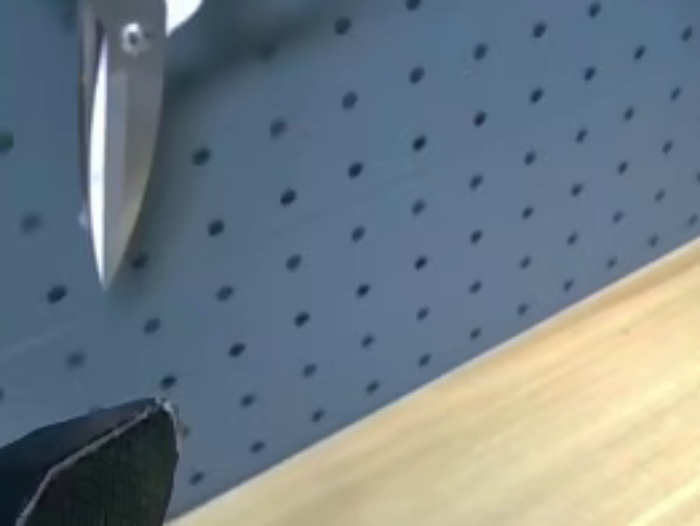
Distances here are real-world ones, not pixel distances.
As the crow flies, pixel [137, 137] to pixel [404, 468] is 172 mm.
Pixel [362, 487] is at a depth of 366 mm.
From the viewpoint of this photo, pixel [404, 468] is 370 mm away.
